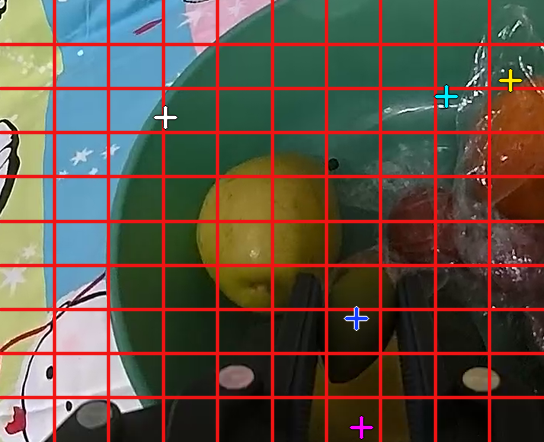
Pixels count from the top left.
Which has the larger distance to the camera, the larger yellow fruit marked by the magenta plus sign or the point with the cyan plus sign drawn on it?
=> the point with the cyan plus sign drawn on it
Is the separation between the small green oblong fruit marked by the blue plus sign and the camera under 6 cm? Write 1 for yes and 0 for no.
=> 0
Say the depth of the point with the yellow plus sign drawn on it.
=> 14.5 cm
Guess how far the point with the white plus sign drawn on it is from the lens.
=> 16.3 cm
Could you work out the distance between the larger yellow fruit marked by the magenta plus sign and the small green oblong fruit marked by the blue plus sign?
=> 4.3 cm
